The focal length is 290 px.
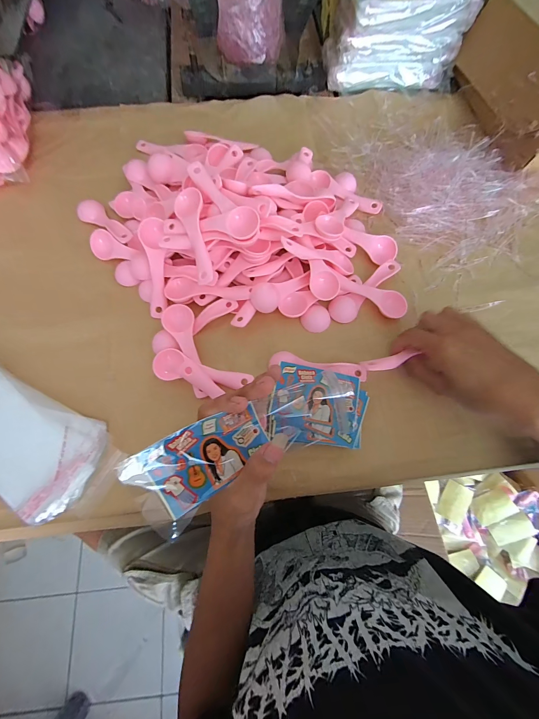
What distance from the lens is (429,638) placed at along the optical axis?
0.221 meters

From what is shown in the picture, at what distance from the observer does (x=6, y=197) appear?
0.414 m

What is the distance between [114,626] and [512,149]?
5.411 feet

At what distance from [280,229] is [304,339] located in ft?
0.433

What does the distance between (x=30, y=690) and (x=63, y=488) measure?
136.9cm

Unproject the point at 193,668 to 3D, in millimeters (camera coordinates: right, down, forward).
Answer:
(-79, 322, 297)

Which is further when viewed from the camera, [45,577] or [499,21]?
[45,577]

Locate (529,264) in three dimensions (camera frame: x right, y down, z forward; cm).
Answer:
(34.9, -12.8, 38.3)

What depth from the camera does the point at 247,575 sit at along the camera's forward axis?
0.297m

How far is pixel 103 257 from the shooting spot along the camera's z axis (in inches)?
14.67

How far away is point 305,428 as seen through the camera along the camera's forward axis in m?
0.298

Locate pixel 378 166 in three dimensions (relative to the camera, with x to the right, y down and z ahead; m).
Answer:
(0.160, -0.282, 0.419)

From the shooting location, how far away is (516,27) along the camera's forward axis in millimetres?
397

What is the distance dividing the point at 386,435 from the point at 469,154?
0.404m

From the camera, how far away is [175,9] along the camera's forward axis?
0.565 meters

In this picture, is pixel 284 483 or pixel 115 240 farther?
pixel 115 240

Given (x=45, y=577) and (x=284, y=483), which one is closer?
(x=284, y=483)

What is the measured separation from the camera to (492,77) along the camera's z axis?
432 millimetres

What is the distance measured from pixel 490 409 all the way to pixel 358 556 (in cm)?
24.8

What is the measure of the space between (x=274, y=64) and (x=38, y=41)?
438 millimetres

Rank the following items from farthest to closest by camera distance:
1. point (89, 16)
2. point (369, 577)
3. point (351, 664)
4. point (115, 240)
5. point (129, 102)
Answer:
1. point (89, 16)
2. point (129, 102)
3. point (115, 240)
4. point (369, 577)
5. point (351, 664)

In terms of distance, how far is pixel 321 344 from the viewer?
0.353 meters

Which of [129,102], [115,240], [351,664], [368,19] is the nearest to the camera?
[351,664]
